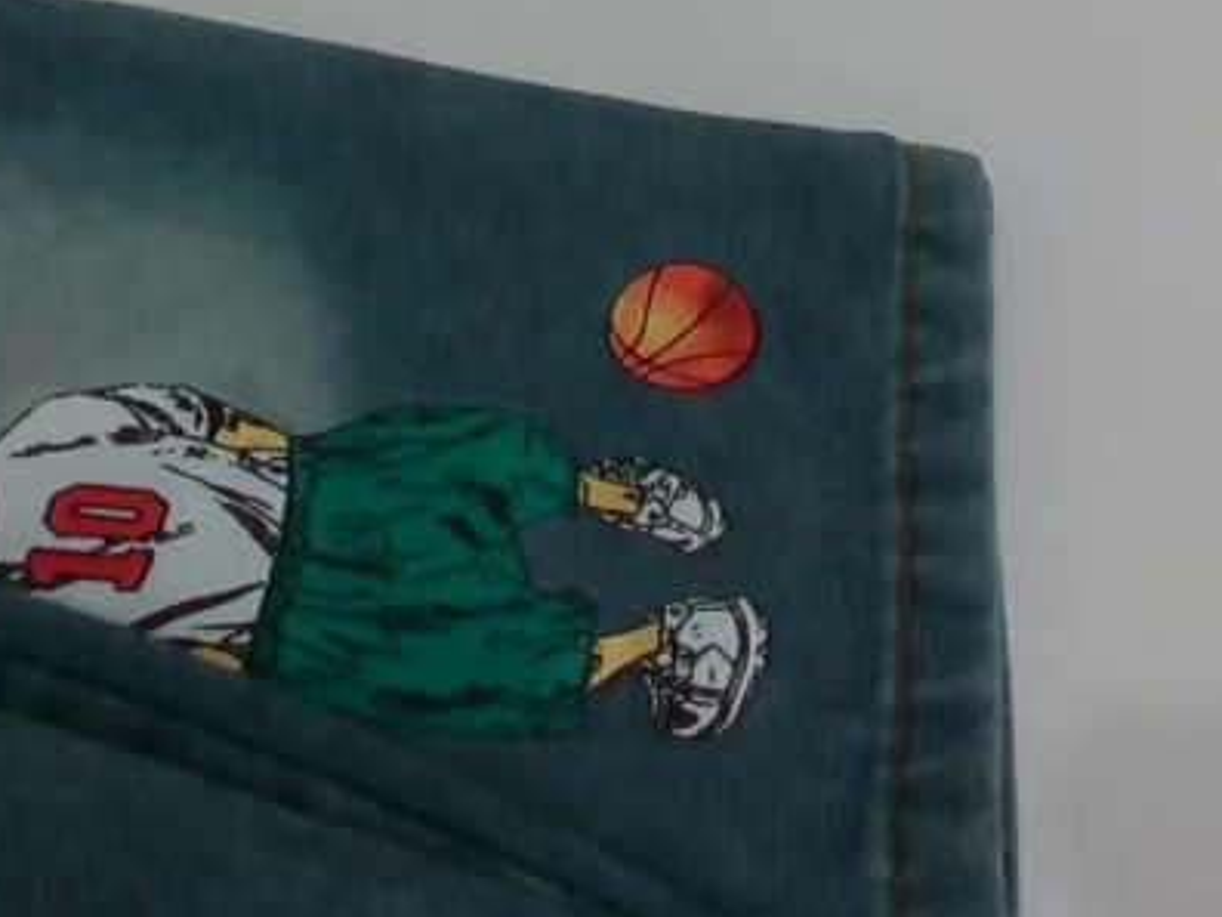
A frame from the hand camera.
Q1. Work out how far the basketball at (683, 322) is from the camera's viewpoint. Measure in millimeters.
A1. 349 mm

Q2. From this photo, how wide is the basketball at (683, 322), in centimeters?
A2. 2.6 cm

